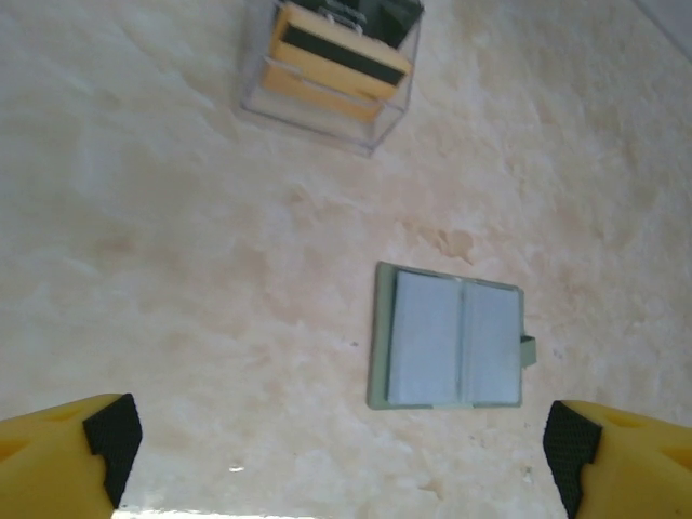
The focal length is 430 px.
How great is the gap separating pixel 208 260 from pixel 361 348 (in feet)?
0.402

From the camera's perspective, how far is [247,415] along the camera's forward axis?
0.845ft

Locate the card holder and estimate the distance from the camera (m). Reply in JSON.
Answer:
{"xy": [449, 351], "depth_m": 0.331}

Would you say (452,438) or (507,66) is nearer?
(452,438)

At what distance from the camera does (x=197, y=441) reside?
242mm

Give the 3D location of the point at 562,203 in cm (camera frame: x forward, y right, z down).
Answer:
(43.7, 23.2, -6.1)

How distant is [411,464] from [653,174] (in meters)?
0.492

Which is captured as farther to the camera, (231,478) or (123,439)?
(231,478)

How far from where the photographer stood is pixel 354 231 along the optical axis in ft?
1.015

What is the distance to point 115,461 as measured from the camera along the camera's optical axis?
0.280 ft

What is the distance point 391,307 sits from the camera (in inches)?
12.32

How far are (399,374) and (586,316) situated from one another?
0.251 m

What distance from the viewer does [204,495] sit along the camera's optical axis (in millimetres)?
241

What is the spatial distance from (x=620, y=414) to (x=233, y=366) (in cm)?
21.4

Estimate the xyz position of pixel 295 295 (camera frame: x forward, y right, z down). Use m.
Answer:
(0.282, -0.028, 0.021)

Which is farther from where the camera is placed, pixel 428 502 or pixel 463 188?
pixel 463 188

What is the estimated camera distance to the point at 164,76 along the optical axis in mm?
254

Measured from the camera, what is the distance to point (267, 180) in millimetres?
280
